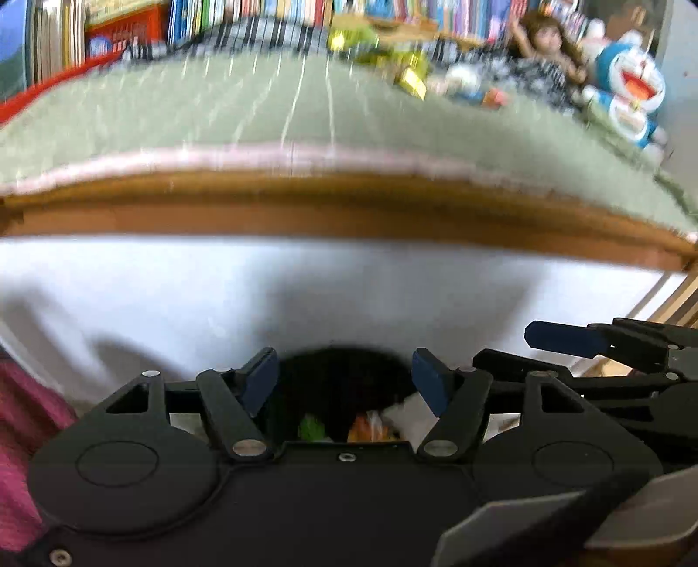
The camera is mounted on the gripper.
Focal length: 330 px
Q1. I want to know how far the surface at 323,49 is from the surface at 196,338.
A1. About 62 cm, straight-line.

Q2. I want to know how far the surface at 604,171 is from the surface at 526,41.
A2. About 49 cm, straight-line.

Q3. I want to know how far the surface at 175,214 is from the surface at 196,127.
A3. About 7 cm, straight-line.

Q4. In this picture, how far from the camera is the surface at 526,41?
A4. About 51 cm.

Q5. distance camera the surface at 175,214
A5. Depth: 21 cm.

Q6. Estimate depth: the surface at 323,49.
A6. Roughly 59 cm from the viewpoint.

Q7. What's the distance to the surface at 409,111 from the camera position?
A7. Its depth is about 27 cm.

